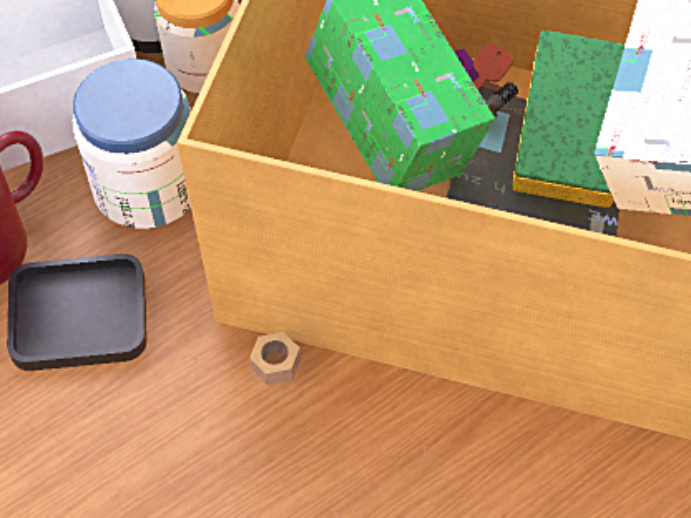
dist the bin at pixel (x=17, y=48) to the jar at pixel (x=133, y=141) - 0.23 m
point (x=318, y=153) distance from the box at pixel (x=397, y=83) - 0.25 m
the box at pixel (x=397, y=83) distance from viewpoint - 1.06 m
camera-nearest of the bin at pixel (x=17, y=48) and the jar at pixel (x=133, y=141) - the jar
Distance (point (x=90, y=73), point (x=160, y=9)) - 0.09 m
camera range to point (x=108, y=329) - 1.22 m
